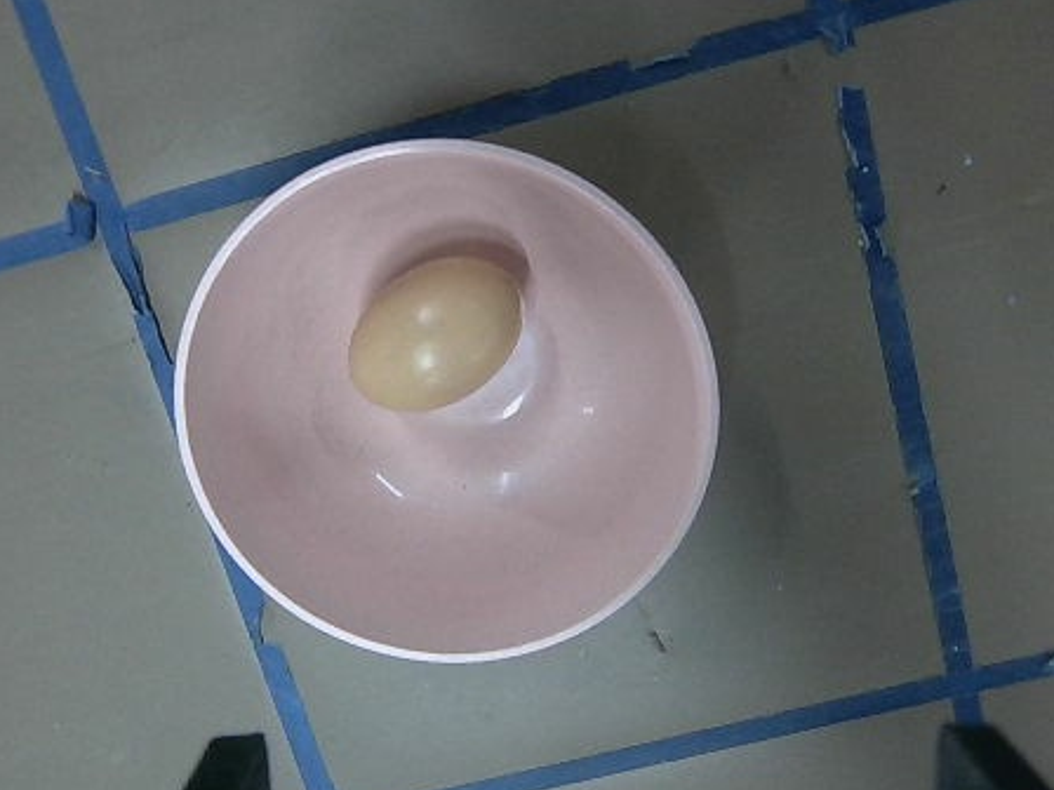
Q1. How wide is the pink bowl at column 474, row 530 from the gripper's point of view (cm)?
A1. The breadth of the pink bowl at column 474, row 530 is about 14.9 cm.

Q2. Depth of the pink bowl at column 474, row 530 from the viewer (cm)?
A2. The pink bowl at column 474, row 530 has a depth from the camera of 35.6 cm.

